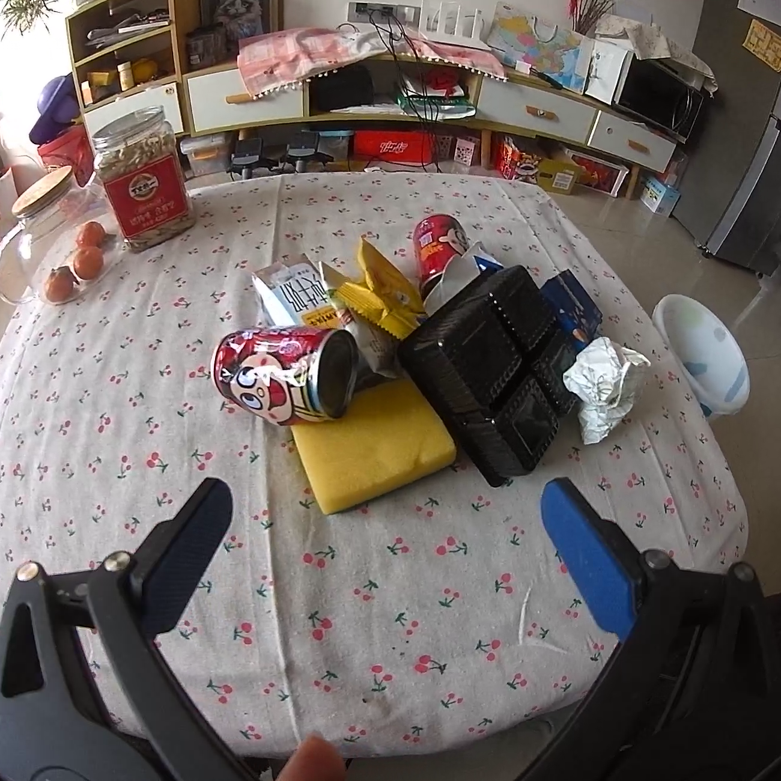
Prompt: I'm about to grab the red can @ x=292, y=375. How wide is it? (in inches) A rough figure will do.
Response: approx. 2 in

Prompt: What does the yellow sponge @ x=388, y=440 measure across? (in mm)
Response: approx. 83 mm

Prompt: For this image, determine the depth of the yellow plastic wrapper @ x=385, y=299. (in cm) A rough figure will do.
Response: approx. 23 cm

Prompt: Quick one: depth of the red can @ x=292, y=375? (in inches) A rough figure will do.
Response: approx. 7 in

